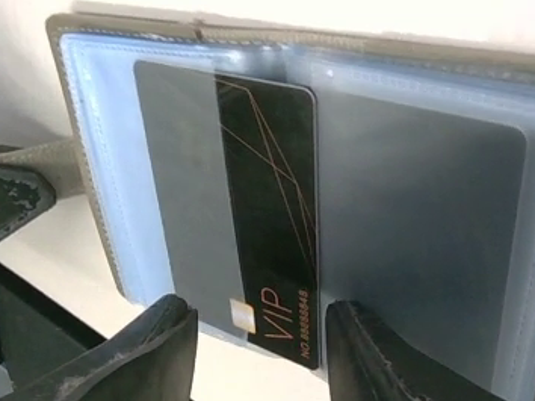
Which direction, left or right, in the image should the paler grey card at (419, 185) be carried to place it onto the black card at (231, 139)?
left
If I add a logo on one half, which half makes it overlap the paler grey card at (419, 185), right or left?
right
